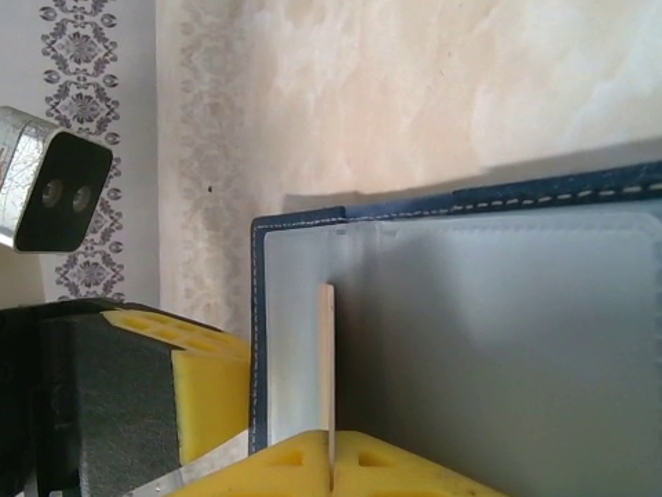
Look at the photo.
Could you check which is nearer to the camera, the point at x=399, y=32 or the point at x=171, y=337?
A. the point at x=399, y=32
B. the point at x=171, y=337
A. the point at x=399, y=32

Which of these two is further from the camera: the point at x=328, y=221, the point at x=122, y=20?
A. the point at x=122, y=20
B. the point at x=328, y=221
A. the point at x=122, y=20

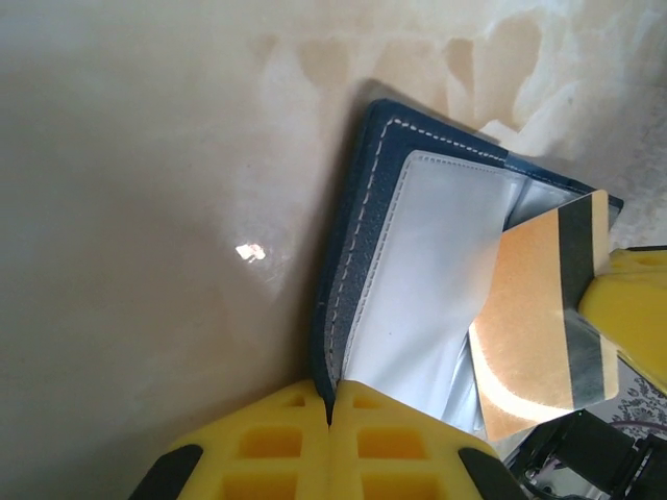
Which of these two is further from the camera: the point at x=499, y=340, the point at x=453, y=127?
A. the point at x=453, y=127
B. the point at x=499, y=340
B. the point at x=499, y=340

